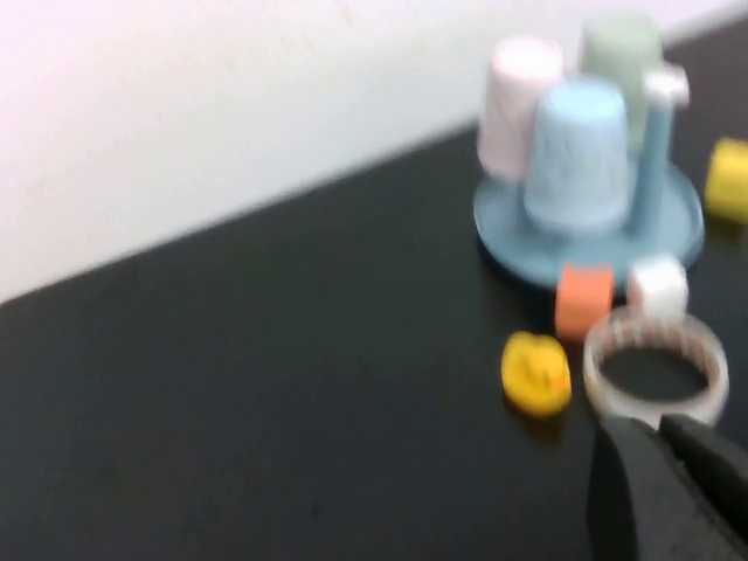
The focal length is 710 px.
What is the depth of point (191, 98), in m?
0.597
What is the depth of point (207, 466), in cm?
48.0
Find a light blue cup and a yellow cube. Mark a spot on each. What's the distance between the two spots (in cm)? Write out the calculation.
Light blue cup: pixel (577, 192), depth ≈ 52.1 cm
Yellow cube: pixel (726, 193), depth ≈ 62.6 cm
Offset in the image plane ≈ 15.8 cm
Depth offset = 62.6 − 52.1 = 10.5 cm
Distance = √(offset in the image plane² + depth offset²) = √(15.8² + 10.5²) = 19.0 cm
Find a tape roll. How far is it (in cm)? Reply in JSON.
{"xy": [627, 327], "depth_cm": 53.4}
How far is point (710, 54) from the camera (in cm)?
81.7
